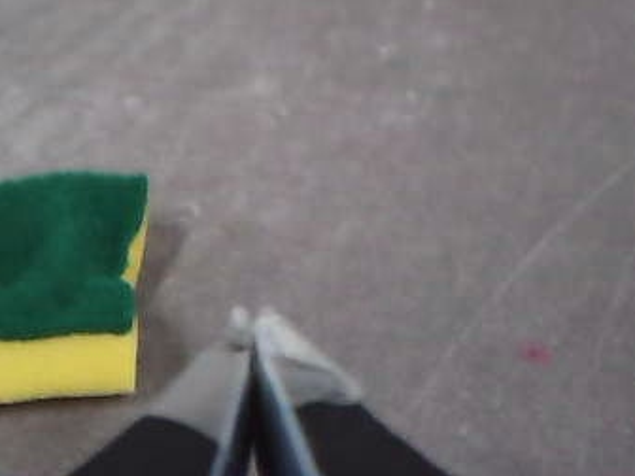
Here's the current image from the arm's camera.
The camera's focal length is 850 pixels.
From the camera, how far is the surface at column 460, row 450?
Roughly 280mm
Find the distance between the surface at column 201, row 208 and the camera.
Roughly 389mm
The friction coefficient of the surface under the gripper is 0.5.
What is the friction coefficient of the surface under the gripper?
It is 0.5.
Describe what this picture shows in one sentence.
A yellow sponge with a green layer on top lies at the left of a worn grey-brown surface, with the blurry tips of a gripper at the bottom.
Need the farther of the sponge located at column 46, row 286 and the surface at column 405, row 178 from the camera.
The surface at column 405, row 178
Tell me the distance from the camera to the surface at column 556, row 380.
Roughly 304mm
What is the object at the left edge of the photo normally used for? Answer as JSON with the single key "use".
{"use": "scrubbing and cleaning dishes or surfaces"}
